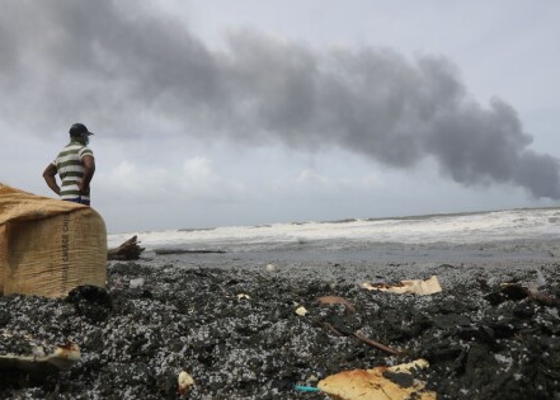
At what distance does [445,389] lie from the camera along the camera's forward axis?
2342mm

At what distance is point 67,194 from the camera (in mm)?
4968

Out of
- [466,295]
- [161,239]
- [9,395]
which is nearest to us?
[9,395]

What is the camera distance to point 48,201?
3868mm

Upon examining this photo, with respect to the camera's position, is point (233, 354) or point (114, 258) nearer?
point (233, 354)

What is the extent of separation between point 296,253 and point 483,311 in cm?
1031

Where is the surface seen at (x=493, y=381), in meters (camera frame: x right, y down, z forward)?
(1.11, 0.94, 2.21)

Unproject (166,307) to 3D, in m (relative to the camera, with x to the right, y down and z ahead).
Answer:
(-1.01, 0.97, 3.97)

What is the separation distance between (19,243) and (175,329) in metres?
1.67

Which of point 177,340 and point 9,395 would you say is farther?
point 177,340

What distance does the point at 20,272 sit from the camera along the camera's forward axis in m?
3.97

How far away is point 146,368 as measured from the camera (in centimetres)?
279

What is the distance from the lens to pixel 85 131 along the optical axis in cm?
512

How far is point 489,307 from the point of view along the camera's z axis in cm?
350

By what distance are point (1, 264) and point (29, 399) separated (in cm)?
219

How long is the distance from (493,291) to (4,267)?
458cm

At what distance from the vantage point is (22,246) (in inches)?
154

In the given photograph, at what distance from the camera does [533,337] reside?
259 centimetres

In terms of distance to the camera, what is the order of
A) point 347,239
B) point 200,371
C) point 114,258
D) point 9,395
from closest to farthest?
point 9,395 → point 200,371 → point 114,258 → point 347,239

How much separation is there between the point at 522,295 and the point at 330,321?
5.33ft

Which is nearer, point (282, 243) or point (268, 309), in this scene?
point (268, 309)

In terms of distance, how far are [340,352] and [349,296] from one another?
1.58m

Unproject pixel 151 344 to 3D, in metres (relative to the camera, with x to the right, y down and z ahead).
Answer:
(-0.90, 1.02, 3.11)
